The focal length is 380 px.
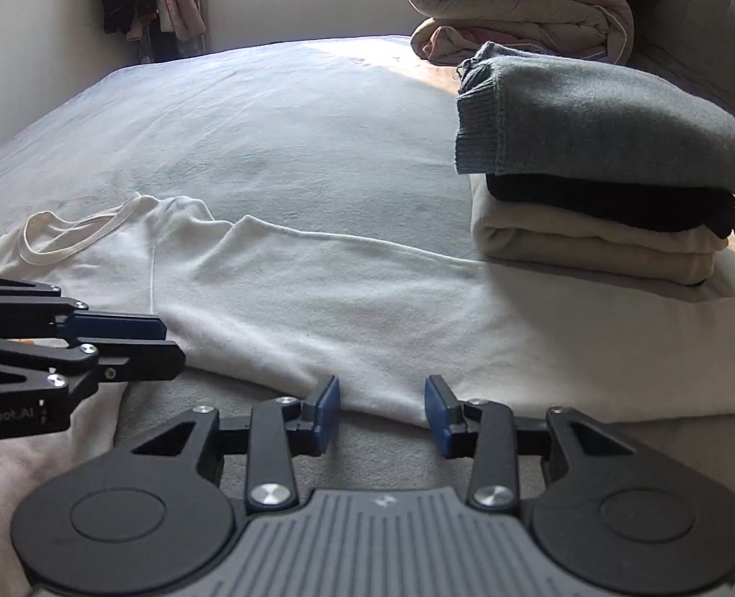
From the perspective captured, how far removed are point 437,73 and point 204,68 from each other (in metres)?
0.739

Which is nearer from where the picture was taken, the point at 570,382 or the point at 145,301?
the point at 570,382

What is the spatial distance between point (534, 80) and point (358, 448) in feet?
0.687

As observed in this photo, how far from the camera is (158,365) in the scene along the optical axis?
0.150m

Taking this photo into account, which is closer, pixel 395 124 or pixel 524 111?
pixel 524 111

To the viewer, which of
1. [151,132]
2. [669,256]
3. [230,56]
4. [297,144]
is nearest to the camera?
[669,256]

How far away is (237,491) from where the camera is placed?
0.400 ft

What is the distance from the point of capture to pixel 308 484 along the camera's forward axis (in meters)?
0.137

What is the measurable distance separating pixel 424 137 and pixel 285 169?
14.7 centimetres

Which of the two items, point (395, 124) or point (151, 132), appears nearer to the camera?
point (395, 124)

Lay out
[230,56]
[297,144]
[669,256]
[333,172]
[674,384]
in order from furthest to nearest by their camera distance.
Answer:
[230,56]
[297,144]
[333,172]
[669,256]
[674,384]

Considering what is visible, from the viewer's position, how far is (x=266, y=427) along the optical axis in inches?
3.28

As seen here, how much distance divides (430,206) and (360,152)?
0.115 meters

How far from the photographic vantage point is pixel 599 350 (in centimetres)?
17.3

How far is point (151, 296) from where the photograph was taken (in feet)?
0.689

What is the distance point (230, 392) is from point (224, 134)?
0.371 meters

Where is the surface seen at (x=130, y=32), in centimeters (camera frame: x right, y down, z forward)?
(-151.4, -165.3, 159.3)

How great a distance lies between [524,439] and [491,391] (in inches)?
3.29

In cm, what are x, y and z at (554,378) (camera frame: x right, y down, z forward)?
(9.0, 3.9, 16.5)

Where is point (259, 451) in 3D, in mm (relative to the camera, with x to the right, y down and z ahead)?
(-22, 31, 72)

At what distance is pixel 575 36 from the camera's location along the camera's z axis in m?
0.573

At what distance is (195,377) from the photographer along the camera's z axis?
175 millimetres

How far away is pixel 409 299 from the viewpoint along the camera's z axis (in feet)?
0.680
